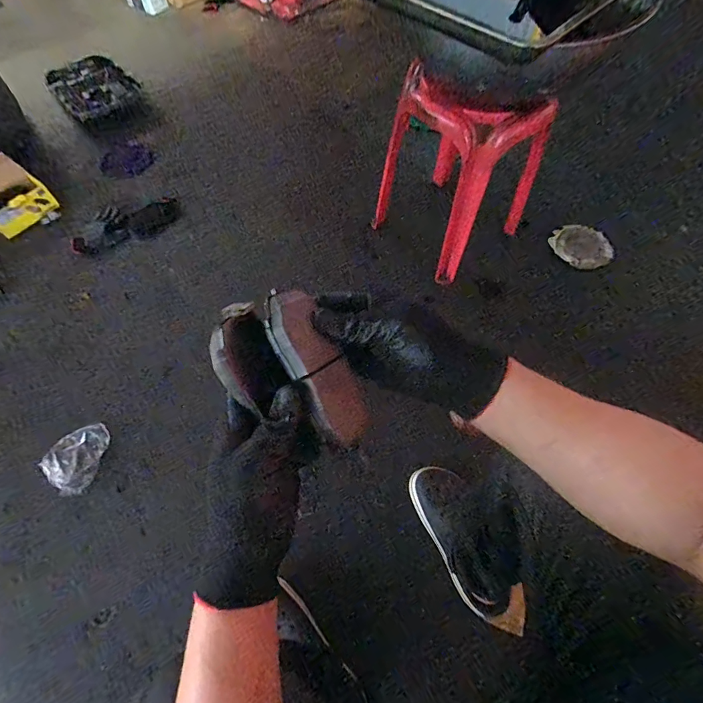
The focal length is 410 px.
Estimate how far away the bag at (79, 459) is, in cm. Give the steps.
Edges: (50, 485), (107, 428)
Real size ~ 17.6 cm
Size in the image = sqrt((107 - 50)**2 + (485 - 428)**2) = 81 px
Distance from the camera = focal length * real size / size in the image = 410 * 17.6 / 81 = 89.1 cm
